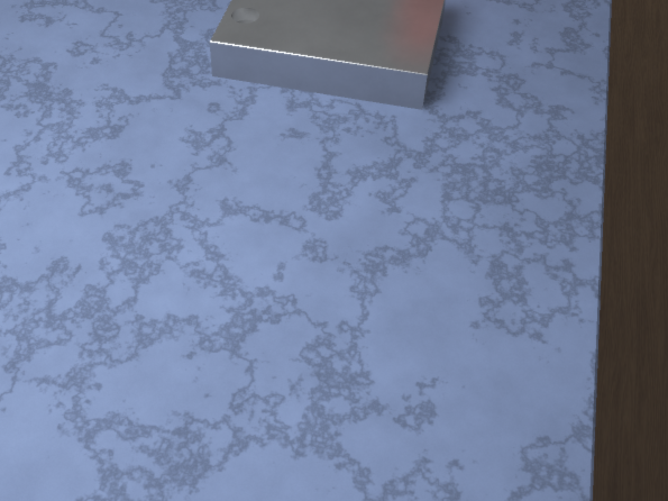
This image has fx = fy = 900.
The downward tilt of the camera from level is 49 degrees.
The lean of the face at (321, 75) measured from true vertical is 0 degrees.
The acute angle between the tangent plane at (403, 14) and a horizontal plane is 0 degrees.
